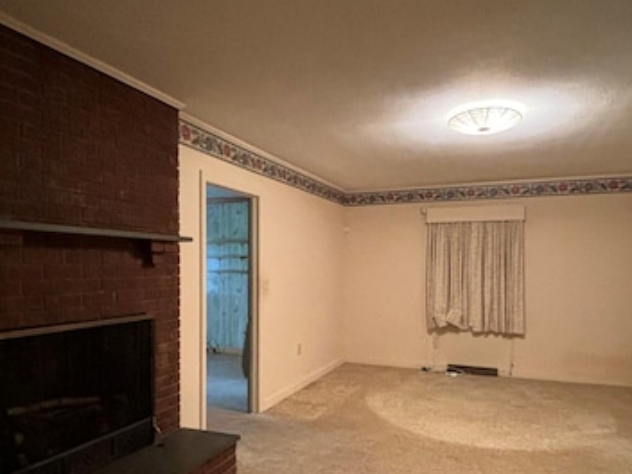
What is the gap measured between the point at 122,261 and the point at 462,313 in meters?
4.14

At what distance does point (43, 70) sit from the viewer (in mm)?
2167

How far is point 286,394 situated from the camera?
14.6 ft

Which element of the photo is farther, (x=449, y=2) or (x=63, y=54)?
(x=63, y=54)

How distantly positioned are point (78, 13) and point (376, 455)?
2.97 m

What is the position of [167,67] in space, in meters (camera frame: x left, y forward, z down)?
(0.74, 2.45, -0.84)

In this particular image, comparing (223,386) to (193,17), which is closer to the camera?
(193,17)

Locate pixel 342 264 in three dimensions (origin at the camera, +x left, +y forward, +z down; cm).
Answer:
(-35, 605, 40)

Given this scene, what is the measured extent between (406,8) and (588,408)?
3892 mm

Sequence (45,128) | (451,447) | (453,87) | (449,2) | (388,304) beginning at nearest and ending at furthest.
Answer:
(449,2)
(45,128)
(453,87)
(451,447)
(388,304)

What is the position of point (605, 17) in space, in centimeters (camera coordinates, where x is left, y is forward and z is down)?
(-113, 188, -85)

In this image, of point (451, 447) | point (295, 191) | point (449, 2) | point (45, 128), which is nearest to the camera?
point (449, 2)

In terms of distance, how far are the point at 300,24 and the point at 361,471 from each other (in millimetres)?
2524

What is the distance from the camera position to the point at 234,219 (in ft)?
22.7

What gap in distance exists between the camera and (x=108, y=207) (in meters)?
2.46

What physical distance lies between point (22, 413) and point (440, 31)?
2.41 meters

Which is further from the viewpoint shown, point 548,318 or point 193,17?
point 548,318

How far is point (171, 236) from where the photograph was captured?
2699mm

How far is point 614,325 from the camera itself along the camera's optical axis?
4894mm

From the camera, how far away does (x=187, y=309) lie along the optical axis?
3.11 metres

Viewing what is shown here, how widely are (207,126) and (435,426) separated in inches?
114

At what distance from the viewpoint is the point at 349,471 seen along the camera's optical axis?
2821 millimetres

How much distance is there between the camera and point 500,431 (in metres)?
3.47
